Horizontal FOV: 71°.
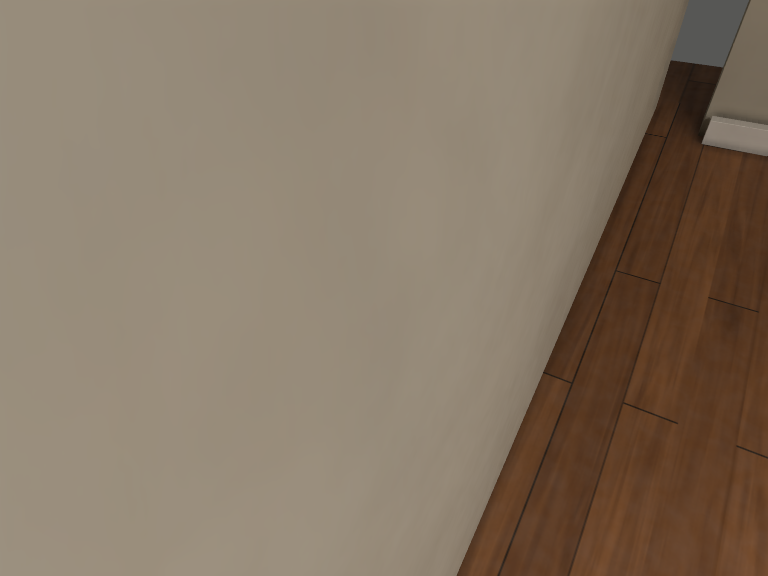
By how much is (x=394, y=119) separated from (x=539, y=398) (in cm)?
128.2

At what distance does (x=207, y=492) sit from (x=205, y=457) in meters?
0.020

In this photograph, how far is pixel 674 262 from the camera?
1665 millimetres

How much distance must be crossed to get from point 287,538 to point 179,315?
0.189 m

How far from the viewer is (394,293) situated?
33.0 centimetres

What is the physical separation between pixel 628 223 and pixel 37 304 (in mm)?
1905

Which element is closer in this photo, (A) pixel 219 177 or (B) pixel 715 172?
(A) pixel 219 177

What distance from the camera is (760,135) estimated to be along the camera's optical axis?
1.896m

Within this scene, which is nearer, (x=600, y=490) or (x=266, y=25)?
(x=266, y=25)

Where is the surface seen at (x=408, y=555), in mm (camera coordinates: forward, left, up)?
(629, -29, -314)

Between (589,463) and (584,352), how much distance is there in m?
0.321

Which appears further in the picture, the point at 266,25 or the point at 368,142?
the point at 368,142

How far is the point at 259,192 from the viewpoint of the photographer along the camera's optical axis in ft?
0.619

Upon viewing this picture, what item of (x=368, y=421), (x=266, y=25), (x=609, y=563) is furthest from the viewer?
(x=609, y=563)

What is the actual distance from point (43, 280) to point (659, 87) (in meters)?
2.275

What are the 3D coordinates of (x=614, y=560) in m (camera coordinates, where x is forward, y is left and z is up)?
(1.153, -0.496, -0.586)

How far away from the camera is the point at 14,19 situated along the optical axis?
0.350ft

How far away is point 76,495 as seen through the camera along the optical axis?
160mm

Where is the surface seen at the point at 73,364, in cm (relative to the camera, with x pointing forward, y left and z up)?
(14.4, 8.4, -2.1)

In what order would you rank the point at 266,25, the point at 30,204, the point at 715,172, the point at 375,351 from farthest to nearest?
the point at 715,172 > the point at 375,351 > the point at 266,25 > the point at 30,204

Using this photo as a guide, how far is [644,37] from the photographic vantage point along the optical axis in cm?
106.1

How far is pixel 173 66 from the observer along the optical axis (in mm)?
142

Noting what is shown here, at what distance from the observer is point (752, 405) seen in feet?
4.404
